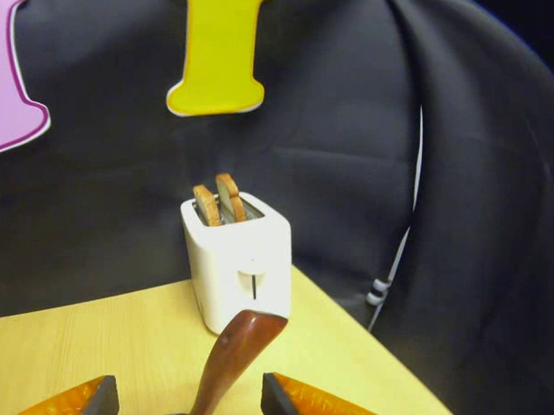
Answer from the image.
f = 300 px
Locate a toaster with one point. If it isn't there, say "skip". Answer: [240, 270]
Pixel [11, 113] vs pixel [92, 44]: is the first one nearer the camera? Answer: yes
